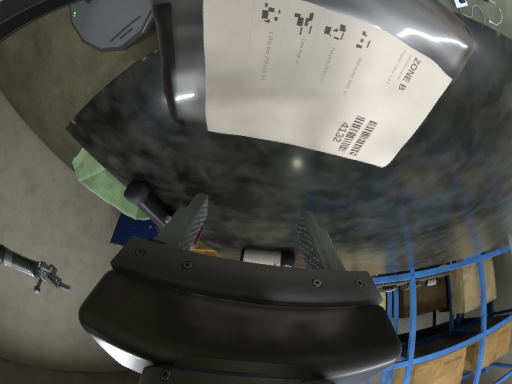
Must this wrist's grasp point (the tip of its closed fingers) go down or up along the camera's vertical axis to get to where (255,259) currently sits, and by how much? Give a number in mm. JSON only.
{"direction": "down", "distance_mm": 165}

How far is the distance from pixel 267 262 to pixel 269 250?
0.119 feet

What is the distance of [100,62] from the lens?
0.717 metres

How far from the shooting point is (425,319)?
1.544 meters

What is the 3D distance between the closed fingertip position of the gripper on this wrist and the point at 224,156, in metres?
0.096

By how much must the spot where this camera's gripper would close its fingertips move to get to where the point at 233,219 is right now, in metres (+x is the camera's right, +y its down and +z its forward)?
(-0.043, 0.038, 0.222)

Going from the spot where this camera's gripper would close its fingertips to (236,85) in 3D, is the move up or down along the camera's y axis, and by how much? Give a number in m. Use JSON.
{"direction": "up", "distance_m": 0.081}

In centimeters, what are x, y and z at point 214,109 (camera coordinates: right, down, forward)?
(-2.8, -5.5, 11.9)

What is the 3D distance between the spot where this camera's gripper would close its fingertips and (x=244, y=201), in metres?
0.154

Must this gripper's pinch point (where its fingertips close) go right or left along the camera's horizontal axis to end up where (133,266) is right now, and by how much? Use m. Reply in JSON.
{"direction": "left", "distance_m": 0.043}

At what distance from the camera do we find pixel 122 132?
20.4cm

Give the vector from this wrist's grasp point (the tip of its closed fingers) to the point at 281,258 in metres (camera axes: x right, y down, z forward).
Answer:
(0.071, 0.161, 0.333)

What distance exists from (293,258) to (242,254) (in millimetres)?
140

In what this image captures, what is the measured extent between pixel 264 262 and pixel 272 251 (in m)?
0.039

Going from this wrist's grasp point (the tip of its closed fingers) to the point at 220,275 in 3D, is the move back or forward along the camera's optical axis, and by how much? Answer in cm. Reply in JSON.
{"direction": "back", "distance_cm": 9.8}

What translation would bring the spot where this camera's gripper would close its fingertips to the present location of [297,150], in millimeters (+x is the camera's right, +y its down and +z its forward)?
(48, -63, 42)

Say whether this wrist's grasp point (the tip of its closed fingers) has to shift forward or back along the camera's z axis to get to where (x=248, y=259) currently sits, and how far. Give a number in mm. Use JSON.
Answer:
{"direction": "forward", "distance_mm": 340}

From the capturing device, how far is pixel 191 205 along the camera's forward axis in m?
0.135

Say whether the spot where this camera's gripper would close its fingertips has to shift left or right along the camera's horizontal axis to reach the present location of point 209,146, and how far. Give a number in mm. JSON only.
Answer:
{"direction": "left", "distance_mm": 52}

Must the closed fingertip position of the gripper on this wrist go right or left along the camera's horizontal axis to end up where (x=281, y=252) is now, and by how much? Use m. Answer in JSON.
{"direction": "right", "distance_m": 0.072}
